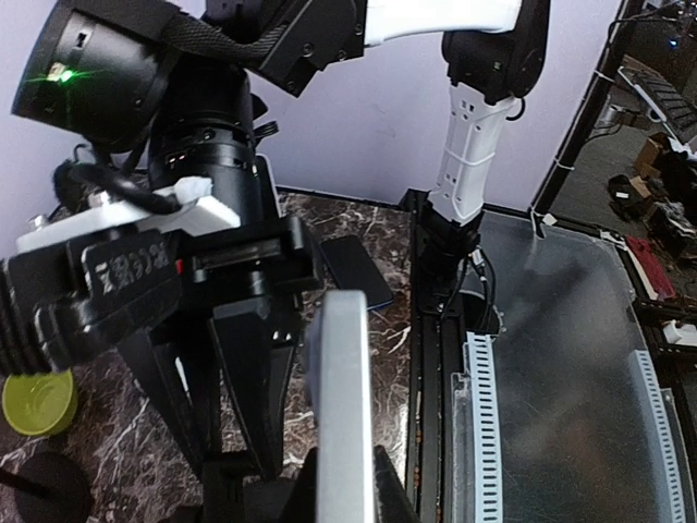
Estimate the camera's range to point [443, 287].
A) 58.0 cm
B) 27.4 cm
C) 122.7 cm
A)
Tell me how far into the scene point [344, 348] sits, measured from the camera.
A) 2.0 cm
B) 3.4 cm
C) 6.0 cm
C)
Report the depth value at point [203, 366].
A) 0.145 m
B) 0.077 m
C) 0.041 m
A)
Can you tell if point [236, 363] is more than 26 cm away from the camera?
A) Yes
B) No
B)
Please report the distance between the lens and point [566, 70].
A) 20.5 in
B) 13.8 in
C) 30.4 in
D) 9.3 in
A)
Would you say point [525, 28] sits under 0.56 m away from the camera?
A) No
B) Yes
B)
